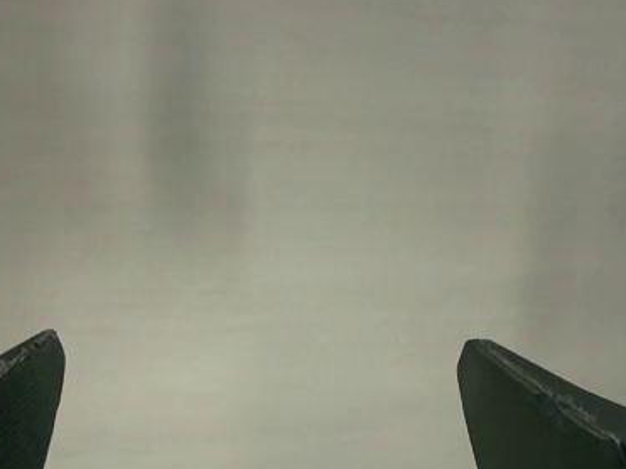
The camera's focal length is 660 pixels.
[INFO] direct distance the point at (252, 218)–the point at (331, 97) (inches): 2.7
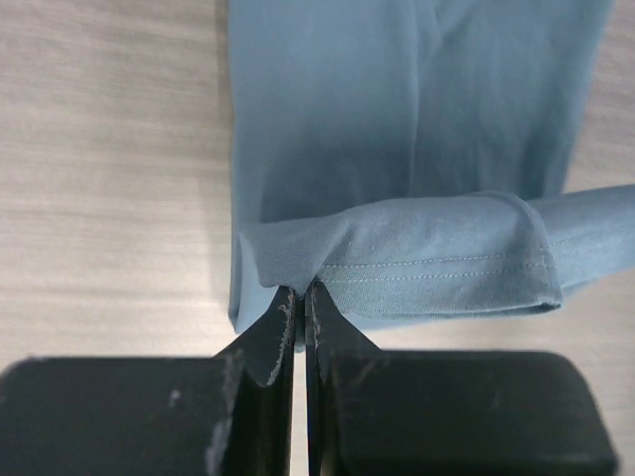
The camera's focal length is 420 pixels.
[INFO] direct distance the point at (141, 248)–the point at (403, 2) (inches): 7.9
